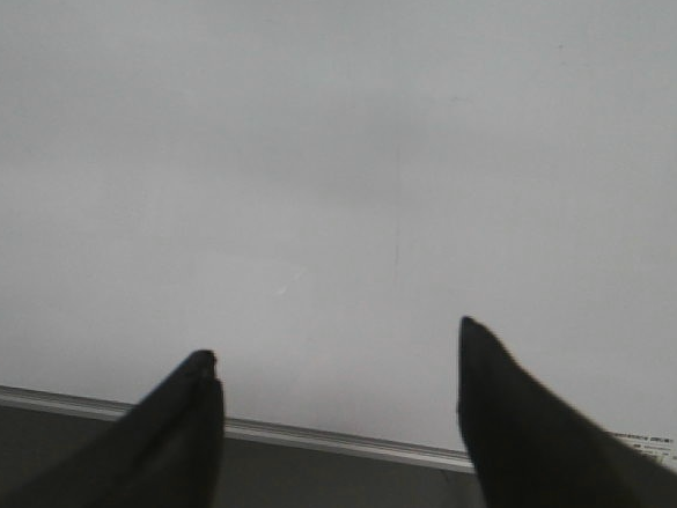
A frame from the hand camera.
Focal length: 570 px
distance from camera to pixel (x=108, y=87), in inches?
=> Somewhere near 12.3 inches.
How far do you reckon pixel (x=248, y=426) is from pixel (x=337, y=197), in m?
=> About 0.196 meters, straight-line.
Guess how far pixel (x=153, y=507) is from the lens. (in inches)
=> The camera is 3.6 inches from pixel (x=153, y=507).
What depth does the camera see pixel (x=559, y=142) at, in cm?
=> Roughly 30.9 centimeters.
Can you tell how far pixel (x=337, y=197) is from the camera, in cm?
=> Around 33.5 centimeters.
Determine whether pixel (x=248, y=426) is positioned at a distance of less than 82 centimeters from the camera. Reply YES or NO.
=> YES
